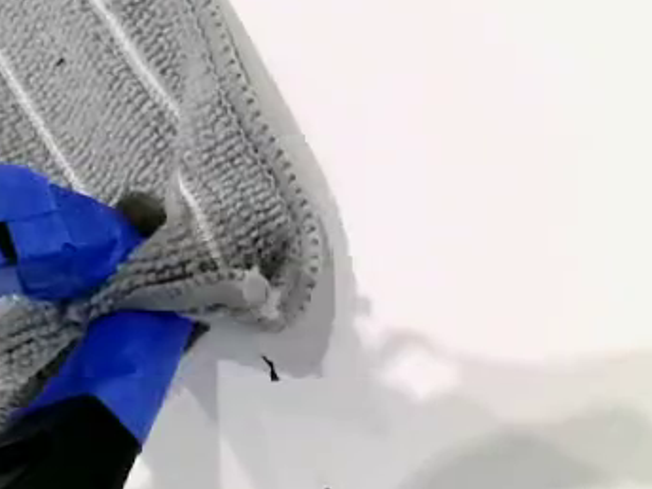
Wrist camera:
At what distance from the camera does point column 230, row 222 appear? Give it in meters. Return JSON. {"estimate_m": 0.14}
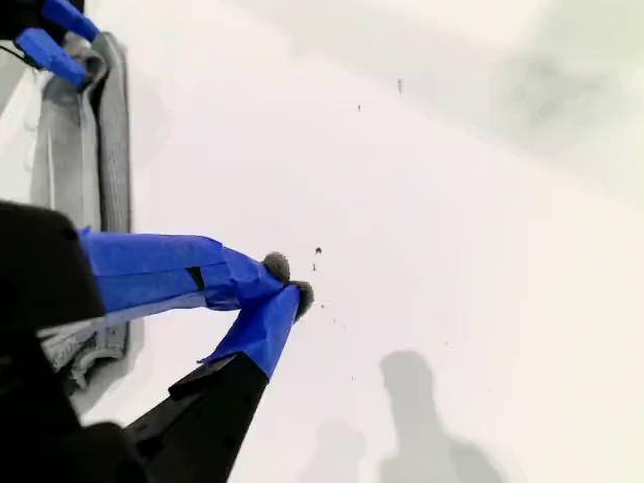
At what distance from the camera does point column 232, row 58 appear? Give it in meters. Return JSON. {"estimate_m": 0.29}
